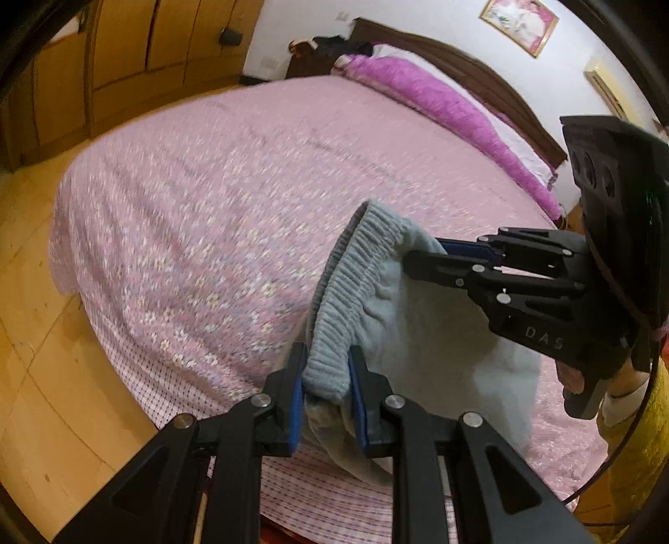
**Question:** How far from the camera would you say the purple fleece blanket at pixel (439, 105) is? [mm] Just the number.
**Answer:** 1134

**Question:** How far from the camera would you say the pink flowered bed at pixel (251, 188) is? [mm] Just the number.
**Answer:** 276

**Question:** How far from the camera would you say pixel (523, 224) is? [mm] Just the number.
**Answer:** 658

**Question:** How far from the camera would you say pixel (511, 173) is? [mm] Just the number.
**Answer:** 1163

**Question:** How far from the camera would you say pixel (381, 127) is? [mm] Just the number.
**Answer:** 654

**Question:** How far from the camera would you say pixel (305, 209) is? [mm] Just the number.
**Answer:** 285

